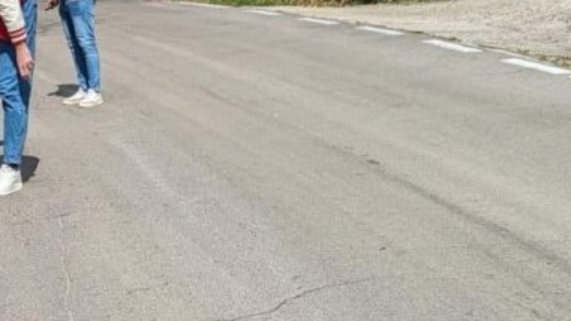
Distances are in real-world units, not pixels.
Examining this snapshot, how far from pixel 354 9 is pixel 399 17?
86.4 inches

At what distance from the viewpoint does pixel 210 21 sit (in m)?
16.4

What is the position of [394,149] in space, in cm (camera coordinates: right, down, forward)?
(76, -8, 768)

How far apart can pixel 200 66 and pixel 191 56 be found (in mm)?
895

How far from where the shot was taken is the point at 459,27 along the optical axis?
14.6 metres

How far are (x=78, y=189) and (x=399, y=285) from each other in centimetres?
266

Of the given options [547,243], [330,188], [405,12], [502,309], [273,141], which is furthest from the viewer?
[405,12]

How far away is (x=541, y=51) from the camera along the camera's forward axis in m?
12.1

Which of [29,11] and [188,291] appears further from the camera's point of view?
[29,11]

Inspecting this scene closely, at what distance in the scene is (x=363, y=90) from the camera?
1000 centimetres

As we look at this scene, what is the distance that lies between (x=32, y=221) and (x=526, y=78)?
556 cm

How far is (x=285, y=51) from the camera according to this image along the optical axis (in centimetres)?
1263

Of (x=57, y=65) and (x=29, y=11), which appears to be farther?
(x=57, y=65)

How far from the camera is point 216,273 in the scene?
5.25 metres

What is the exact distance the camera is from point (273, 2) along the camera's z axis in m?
21.2

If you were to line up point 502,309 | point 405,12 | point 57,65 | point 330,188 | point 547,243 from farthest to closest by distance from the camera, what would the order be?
point 405,12
point 57,65
point 330,188
point 547,243
point 502,309

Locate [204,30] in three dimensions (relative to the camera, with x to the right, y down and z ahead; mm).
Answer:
(-1136, -1824, 15207)

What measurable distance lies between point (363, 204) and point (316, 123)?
7.75 ft

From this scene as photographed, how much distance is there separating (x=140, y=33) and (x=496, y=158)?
29.3 ft

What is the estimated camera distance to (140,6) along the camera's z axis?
20408 mm

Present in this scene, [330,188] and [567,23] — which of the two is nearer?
[330,188]

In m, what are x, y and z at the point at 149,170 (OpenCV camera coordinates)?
(-0.92, 0.07, 7.33)

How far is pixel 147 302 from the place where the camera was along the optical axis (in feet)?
16.0
